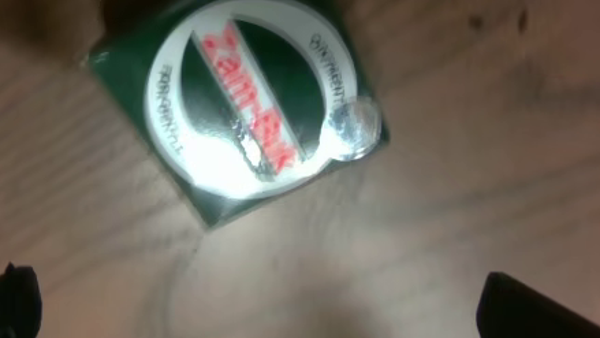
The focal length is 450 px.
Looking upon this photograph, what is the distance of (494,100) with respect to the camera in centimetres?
15.6

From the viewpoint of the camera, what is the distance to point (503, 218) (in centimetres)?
18.3

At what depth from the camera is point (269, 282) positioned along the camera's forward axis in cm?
17.9

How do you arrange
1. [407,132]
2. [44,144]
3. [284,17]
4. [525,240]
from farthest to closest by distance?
[525,240] > [407,132] > [44,144] > [284,17]

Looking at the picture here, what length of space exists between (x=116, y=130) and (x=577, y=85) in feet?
0.512

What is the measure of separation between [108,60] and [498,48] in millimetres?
119

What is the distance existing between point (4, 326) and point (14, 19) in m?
0.084

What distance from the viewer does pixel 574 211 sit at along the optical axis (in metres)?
0.188

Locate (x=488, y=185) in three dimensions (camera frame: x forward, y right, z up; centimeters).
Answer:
(17.4, 7.0, -0.6)

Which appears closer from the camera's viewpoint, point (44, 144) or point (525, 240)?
point (44, 144)

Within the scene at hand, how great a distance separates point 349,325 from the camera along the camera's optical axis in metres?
0.199

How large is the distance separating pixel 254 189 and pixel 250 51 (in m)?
0.037

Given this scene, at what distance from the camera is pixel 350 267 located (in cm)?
18.3

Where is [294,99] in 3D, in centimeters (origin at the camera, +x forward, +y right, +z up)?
(11.2, -0.2, 1.8)

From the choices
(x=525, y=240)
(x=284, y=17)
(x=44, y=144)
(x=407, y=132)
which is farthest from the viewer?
(x=525, y=240)

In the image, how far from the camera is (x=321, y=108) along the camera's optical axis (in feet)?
0.377

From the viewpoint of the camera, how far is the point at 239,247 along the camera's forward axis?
16.8 centimetres

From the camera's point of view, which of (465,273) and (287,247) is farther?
(465,273)

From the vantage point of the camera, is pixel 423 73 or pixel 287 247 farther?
pixel 287 247

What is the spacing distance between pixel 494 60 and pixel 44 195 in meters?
0.156

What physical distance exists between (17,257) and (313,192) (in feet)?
0.362

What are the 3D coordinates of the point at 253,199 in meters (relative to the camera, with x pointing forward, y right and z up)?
(0.123, -0.013, -0.008)

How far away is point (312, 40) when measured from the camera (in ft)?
0.354
